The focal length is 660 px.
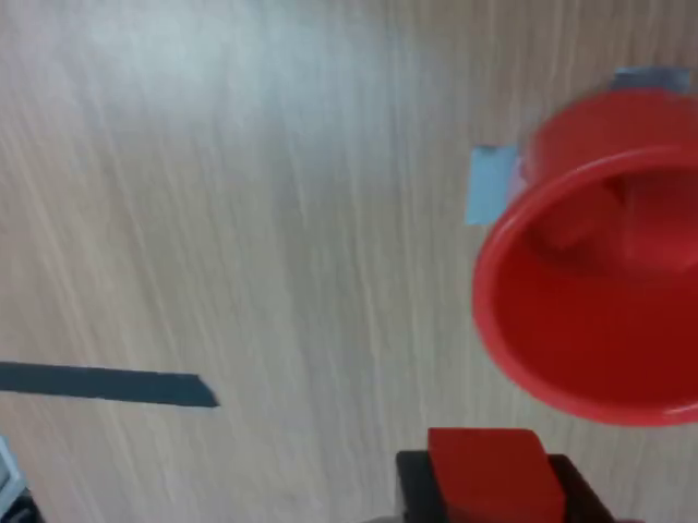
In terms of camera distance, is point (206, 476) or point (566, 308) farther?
point (206, 476)

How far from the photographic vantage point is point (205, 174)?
285 millimetres

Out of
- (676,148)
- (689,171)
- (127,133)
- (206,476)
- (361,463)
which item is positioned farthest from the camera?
(206,476)

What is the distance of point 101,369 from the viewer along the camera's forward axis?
1.202ft

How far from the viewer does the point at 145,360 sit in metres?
0.355

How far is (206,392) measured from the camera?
14.10 inches

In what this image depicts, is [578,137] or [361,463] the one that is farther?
[361,463]

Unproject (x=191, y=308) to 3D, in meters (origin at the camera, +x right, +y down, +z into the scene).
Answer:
(-0.077, 0.022, 0.328)

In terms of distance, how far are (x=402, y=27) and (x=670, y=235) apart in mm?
124

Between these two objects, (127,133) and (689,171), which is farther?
(127,133)

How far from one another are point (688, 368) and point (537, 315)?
0.050m

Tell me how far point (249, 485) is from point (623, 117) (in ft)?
0.963

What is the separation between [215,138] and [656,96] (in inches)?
6.46

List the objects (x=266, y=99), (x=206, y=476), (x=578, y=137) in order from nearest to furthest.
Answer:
1. (x=578, y=137)
2. (x=266, y=99)
3. (x=206, y=476)

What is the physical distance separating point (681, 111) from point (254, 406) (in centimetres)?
24.7

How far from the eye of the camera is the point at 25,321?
0.360m

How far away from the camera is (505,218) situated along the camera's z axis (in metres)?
0.186

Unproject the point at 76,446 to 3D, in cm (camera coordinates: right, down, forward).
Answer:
(-16.5, 11.1, 41.0)

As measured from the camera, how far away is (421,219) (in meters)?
0.273

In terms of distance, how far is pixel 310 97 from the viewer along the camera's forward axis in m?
0.256

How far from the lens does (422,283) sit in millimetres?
290

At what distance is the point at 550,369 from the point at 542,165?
70mm

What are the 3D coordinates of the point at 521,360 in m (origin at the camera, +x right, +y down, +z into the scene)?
(0.057, 0.031, 0.218)
